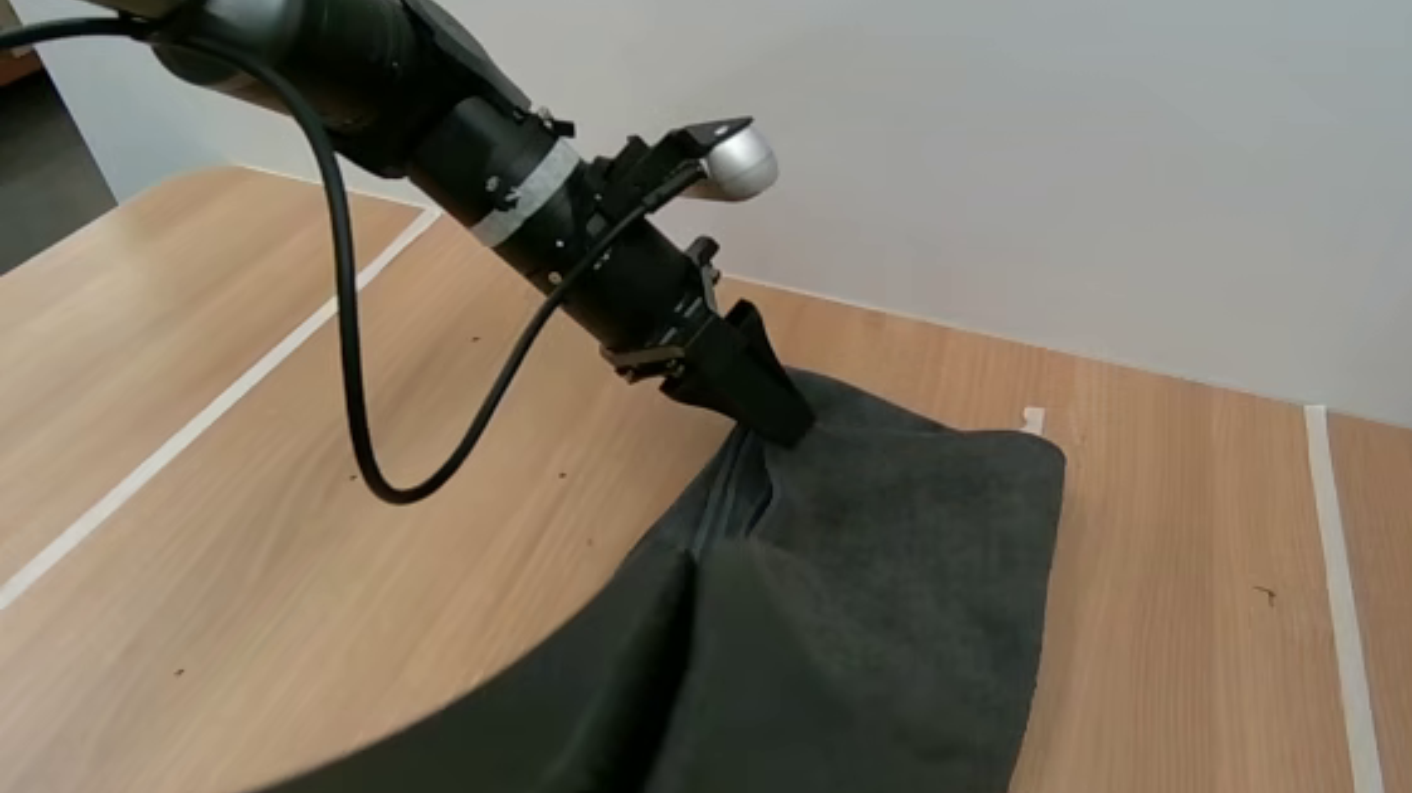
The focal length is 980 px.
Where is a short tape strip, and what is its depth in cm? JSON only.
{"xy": [557, 167], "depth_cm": 39.5}
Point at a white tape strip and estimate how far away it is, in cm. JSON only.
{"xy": [1345, 615], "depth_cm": 47.4}
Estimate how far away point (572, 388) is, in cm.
57.7
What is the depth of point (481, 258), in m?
0.67
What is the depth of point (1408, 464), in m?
0.56
